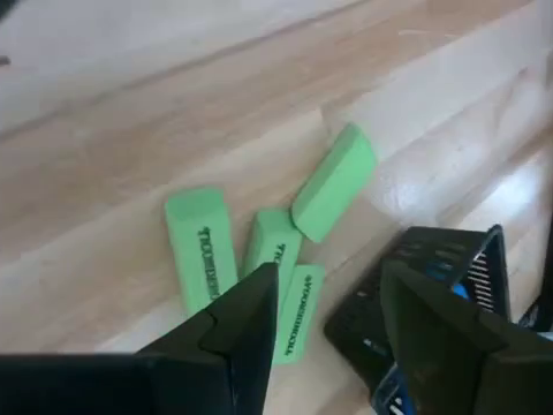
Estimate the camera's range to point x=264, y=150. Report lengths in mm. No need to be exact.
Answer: Point x=264, y=150 sits 155 mm from the camera.
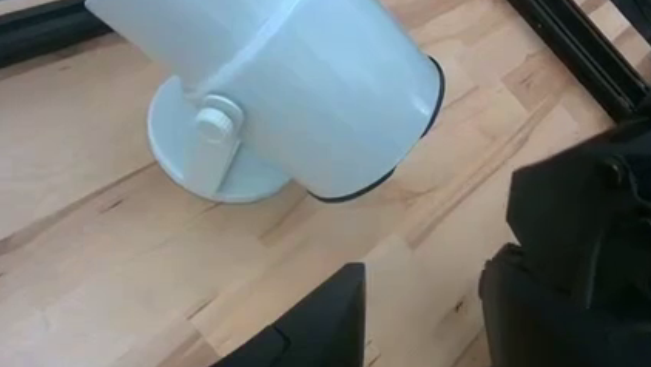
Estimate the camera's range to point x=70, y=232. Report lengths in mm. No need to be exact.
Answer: Point x=70, y=232 sits 296 mm from the camera.
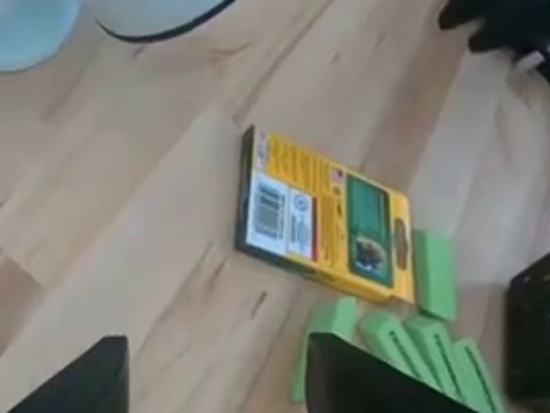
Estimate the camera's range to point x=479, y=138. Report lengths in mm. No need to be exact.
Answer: Point x=479, y=138 sits 525 mm from the camera.
